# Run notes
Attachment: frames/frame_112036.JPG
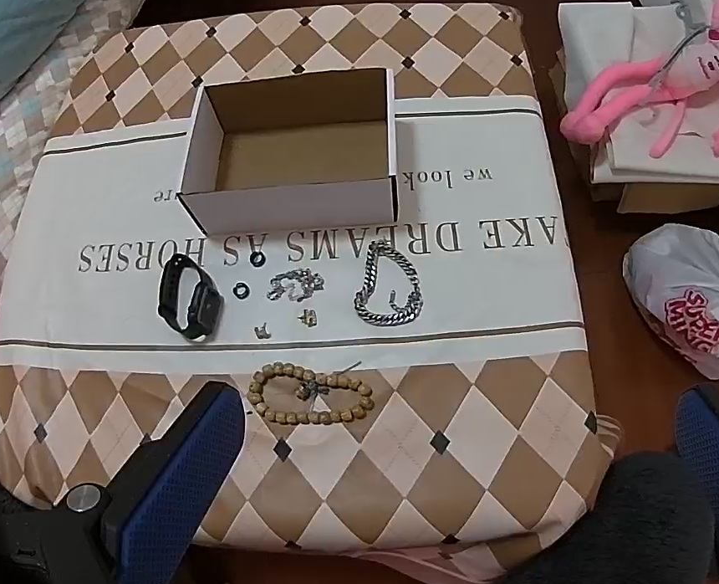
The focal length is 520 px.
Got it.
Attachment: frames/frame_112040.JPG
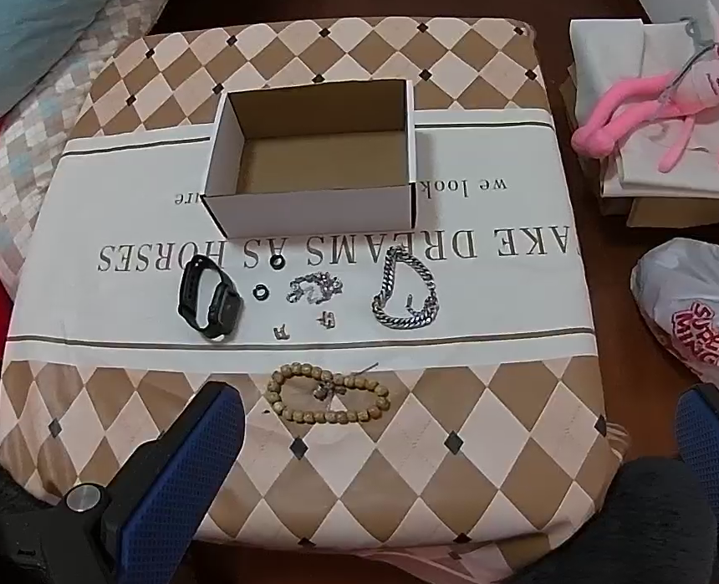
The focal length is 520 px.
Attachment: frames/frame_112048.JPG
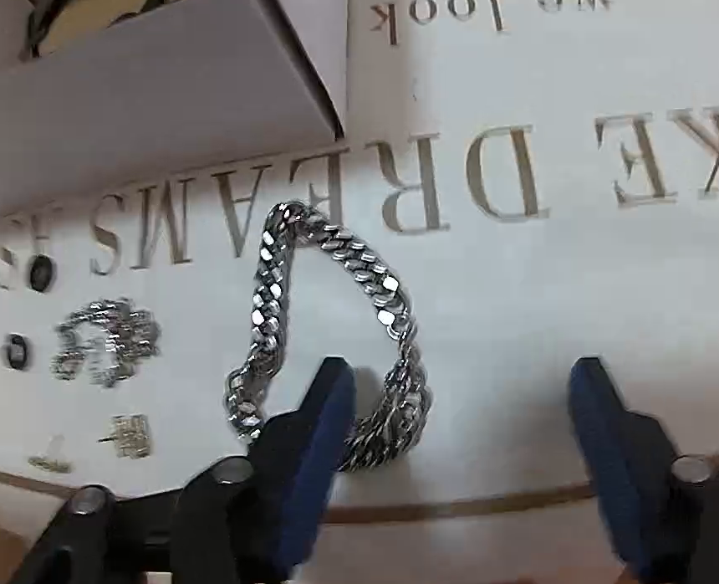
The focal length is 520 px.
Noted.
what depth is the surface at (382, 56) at 15.0 centimetres
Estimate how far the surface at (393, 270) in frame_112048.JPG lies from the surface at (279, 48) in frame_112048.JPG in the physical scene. 6.4 centimetres
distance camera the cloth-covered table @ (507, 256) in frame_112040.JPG 43.7 centimetres
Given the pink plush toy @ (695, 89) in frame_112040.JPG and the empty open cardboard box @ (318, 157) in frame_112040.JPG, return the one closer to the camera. the empty open cardboard box
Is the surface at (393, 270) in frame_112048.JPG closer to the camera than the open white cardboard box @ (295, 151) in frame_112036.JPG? yes
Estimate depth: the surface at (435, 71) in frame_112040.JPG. 53.1 centimetres
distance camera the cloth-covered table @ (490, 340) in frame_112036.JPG 40.0 centimetres
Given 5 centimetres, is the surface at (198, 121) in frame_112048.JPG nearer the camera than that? no
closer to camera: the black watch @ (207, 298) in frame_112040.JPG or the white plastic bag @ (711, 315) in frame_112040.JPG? the black watch
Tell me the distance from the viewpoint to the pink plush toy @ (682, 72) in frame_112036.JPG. 71.2 centimetres
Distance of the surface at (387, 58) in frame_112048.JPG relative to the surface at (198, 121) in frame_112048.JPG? 6.2 centimetres
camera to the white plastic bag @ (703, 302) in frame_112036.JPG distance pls 65.2 centimetres
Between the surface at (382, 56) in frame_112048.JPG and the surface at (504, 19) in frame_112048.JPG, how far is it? 4.1 centimetres
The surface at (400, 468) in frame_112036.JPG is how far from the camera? 37.2 centimetres
